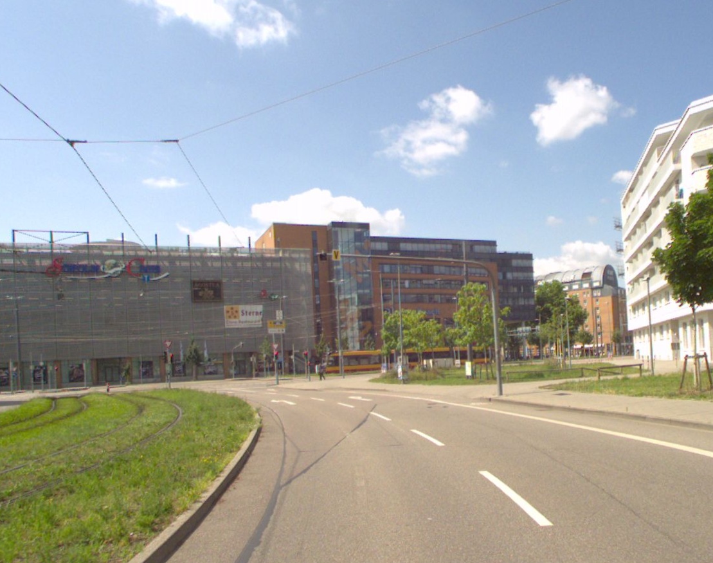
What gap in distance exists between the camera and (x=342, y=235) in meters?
24.0

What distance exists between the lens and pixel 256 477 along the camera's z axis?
8.73 meters

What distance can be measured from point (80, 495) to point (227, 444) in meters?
4.09

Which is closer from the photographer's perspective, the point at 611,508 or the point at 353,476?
the point at 611,508

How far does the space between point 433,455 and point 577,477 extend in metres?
3.11

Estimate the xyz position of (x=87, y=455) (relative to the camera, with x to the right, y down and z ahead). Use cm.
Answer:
(-497, 327, 1186)

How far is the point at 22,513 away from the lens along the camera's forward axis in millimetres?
6633

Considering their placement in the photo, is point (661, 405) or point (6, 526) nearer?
point (6, 526)

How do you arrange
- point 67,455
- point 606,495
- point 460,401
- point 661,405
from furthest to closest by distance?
point 460,401 > point 661,405 > point 67,455 > point 606,495

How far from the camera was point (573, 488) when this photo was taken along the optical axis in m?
6.90

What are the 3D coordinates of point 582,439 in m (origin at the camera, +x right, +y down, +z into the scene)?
(4.27, 2.94, 11.13)

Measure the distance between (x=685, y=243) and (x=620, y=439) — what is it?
31.0 feet

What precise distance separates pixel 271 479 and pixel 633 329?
255 feet

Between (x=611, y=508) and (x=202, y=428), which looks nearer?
(x=611, y=508)

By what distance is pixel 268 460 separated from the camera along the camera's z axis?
10.4m

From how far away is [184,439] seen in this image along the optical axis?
1284 centimetres

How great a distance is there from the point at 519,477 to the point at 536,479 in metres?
0.24

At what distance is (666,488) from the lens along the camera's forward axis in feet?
21.6

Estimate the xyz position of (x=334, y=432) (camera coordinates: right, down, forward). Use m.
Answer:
(-0.46, 3.54, 14.44)

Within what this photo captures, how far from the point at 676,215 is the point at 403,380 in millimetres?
24951

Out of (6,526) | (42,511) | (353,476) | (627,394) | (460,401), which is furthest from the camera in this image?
(460,401)

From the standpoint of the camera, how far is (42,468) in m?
10.4

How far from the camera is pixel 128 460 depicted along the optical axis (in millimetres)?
9954
